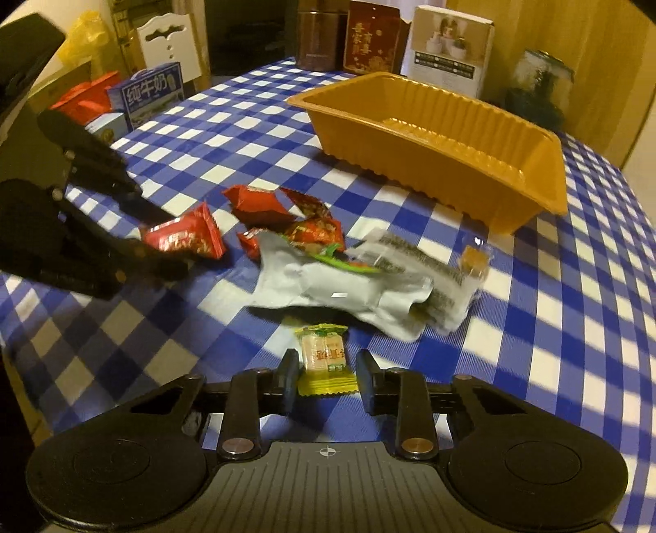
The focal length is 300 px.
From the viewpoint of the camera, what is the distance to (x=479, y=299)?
204mm

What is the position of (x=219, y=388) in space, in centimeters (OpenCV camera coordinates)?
(-3.3, 3.2, 8.6)

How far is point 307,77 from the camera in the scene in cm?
50.2

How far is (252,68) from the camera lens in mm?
764

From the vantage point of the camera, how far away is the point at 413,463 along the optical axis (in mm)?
52

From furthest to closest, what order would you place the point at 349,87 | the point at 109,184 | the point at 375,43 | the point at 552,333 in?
the point at 375,43
the point at 349,87
the point at 552,333
the point at 109,184

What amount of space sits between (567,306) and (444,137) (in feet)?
0.91

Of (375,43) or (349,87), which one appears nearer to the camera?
(349,87)

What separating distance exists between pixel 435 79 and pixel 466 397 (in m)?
0.56

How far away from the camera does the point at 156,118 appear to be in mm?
383

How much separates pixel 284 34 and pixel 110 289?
0.88m

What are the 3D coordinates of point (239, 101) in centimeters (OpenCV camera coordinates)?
(-14.1, -29.1, 41.2)

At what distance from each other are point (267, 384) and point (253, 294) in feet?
0.37

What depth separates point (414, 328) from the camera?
0.18 meters

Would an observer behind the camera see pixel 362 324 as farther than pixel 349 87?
No

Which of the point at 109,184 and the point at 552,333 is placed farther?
the point at 552,333

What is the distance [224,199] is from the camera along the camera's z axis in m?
0.26

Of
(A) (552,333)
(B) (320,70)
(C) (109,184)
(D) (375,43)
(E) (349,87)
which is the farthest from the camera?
(B) (320,70)

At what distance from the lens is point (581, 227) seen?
0.27 m

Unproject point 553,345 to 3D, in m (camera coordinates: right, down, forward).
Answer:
(0.167, 0.045, 0.180)

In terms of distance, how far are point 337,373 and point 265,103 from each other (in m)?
0.42

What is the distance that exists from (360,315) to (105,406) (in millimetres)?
171

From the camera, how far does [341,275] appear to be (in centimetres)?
18.0
